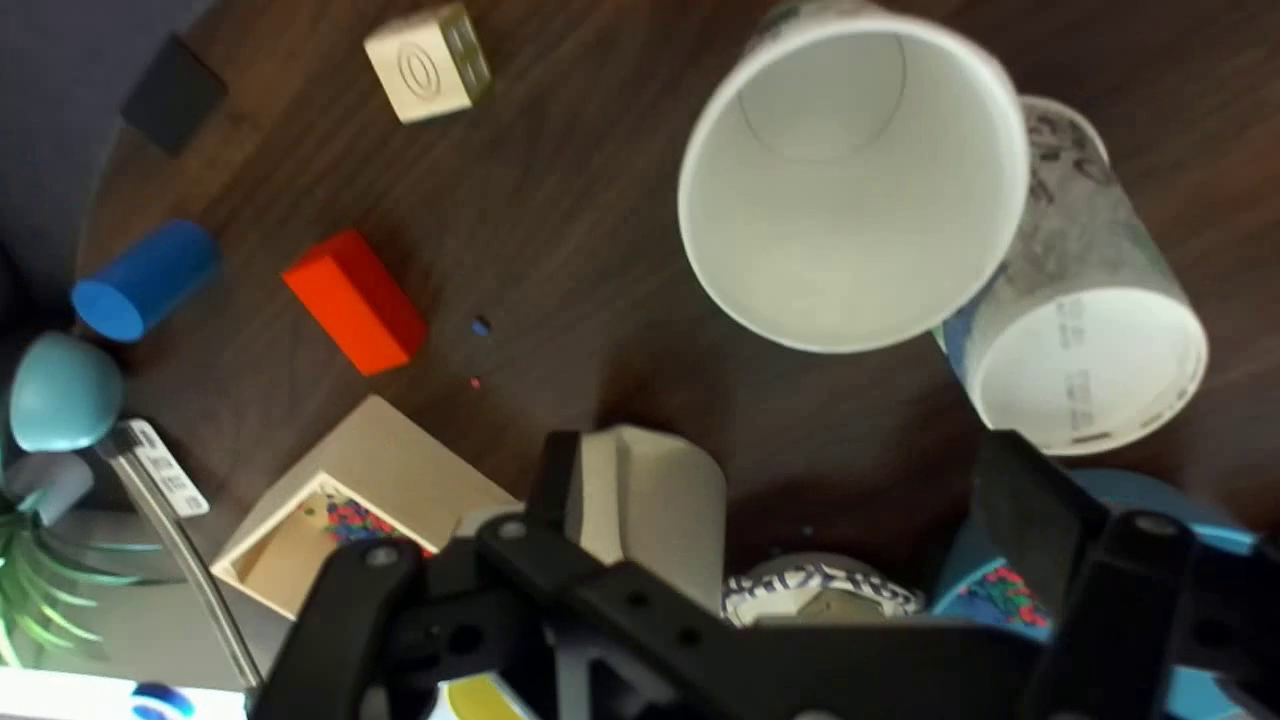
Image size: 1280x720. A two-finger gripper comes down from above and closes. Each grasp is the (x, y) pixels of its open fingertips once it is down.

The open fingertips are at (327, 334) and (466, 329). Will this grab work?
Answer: Yes

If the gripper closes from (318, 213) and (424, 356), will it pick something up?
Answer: Yes

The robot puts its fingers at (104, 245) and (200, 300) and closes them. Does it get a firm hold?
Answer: Yes

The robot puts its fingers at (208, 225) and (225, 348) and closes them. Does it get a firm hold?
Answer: No

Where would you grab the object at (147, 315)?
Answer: [[100, 231], [200, 317]]

